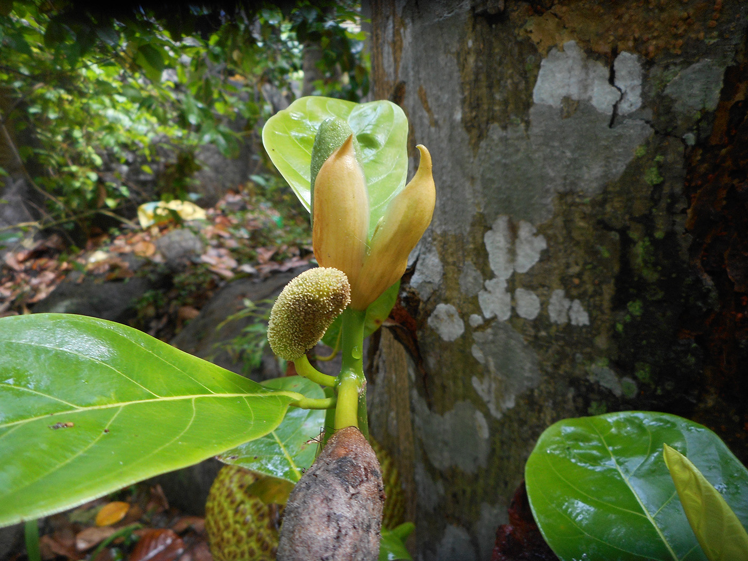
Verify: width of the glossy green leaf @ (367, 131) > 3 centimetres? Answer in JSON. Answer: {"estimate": true}
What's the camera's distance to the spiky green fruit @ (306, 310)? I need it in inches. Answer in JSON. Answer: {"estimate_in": 7.1}
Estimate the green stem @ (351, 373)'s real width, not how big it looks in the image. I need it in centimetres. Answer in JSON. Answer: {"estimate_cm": 1.1}
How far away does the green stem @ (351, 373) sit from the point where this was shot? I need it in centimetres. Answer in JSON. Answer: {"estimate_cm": 21.7}
